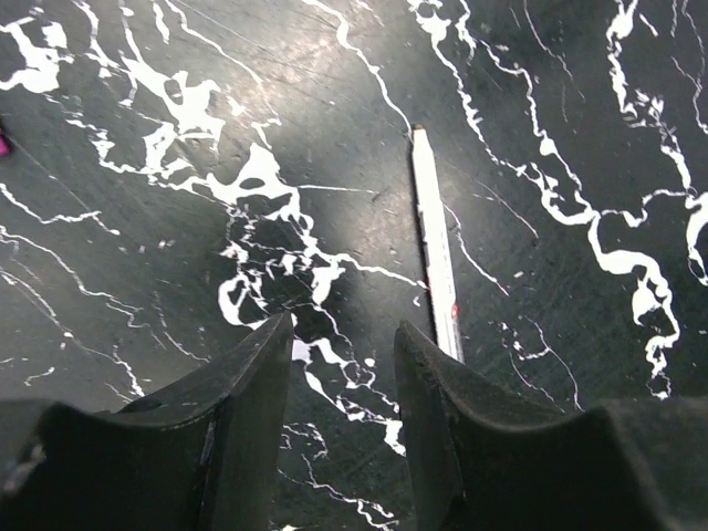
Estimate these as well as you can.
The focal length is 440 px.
1. Give me the range from the camera to the surface at 320,466. (in centimetres) Just the number.
21.0
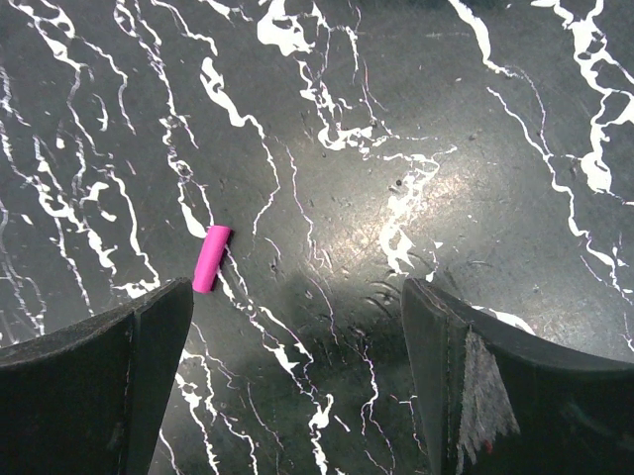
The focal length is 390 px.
2. Give me the range from the camera to the surface at 317,311. (in centimetres) Just the number.
22.3
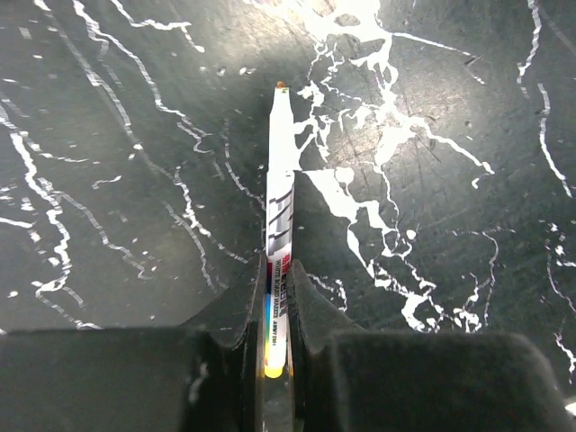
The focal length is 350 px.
3. Give me the range from the camera to the surface at 21,76. (in centimetres) Just the number.
13.8
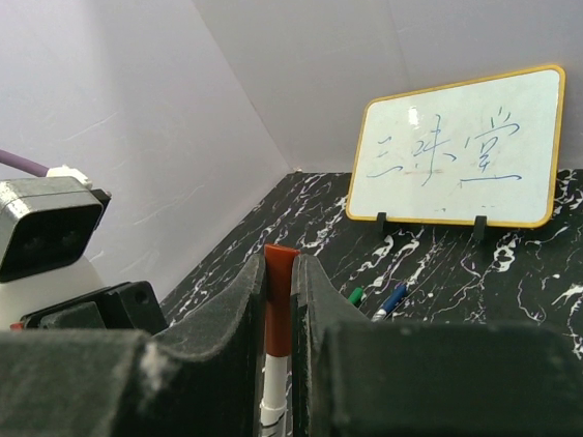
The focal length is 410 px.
4. Give me the range from the camera to the surface at 201,5. (in centimetres) Just the number.
82.8
